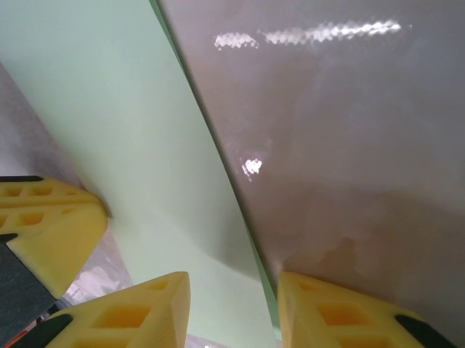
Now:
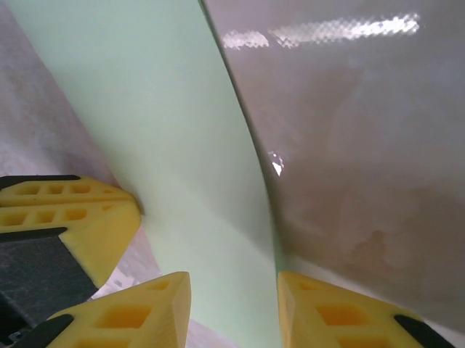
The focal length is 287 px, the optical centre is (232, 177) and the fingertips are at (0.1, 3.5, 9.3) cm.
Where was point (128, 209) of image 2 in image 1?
[91, 212]
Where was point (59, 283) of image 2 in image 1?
[9, 294]
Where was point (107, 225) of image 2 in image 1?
[66, 229]
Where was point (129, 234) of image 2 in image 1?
[94, 239]
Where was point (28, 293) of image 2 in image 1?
out of view
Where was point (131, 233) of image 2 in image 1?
[96, 237]
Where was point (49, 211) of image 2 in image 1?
[1, 215]
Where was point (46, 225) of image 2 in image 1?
out of view
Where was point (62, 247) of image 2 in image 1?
[11, 255]
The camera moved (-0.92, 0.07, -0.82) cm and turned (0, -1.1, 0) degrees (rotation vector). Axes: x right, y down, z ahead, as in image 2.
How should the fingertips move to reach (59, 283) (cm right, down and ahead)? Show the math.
Match in image 1: (9, 294)
Lens distortion: small
Without the rotation = (9, 294) rotated by (0, 1.1, 0) degrees = (18, 292)
Parallax in x = 18 − 59 = -41 px
Pixels from centre = 18 − 232 = -214 px
Depth = (focal length × move right − pixels from centre × move ahead) ÷ parallax = (287 × (-0.92) − (-214) × (-0.82)) ÷ (-41) = (-264.04 − 175.48) ÷ (-41) = -439.52 ÷ (-41) = 10.7 cm
Right of the camera ≈ -6.6 cm
Down from the camera ≈ 4.0 cm
Offset = (right, down, depth) − fingertips = (-6.6, 4.0, 10.7) − (0.1, 3.5, 9.3) = (-6.7, 0.5, 1.4) cm
Between the fingers? no
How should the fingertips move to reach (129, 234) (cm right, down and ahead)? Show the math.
Match in image 1: (94, 239)
Lens distortion: small
Without the rotation = (94, 239) rotated by (0, 1.1, 0) degrees = (101, 238)
Parallax in x = 101 − 129 = -28 px
Pixels from centre = 101 − 232 = -131 px
Depth = (focal length × move right − pixels from centre × move ahead) ÷ parallax = (287 × (-0.92) − (-131) × (-0.82)) ÷ (-28) = (-264.04 − 107.42) ÷ (-28) = -371.46 ÷ (-28) = 13.3 cm
Right of the camera = (x − centre x) × depth ÷ focal length = (129 − 232) × 13.3 ÷ 287 = -4.8 cm
Down from the camera = (y − centre y) × depth ÷ focal length = (234 − 177) × 13.3 ÷ 287 = 2.6 cm
Offset = (right, down, depth) − fingertips = (-4.8, 2.6, 13.3) − (0.1, 3.5, 9.3) = (-4.9, -0.9, 4.0) cm
Between the fingers? no
